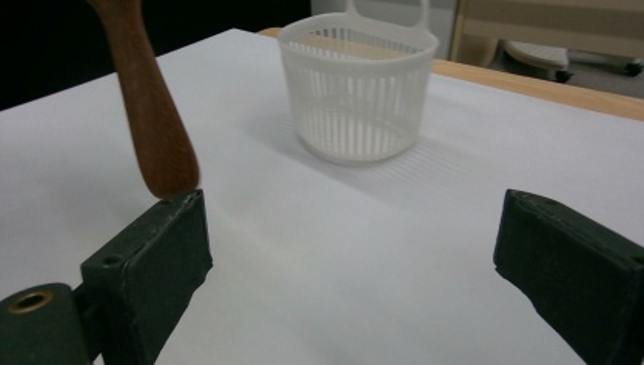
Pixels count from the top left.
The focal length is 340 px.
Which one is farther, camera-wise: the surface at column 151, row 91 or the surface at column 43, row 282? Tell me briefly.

the surface at column 43, row 282

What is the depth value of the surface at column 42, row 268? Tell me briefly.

Depth: 23.7 cm.

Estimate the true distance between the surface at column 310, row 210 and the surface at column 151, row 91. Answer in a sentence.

My estimate is 13.9 cm.

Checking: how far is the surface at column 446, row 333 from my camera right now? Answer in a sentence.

It's about 18.4 cm away.

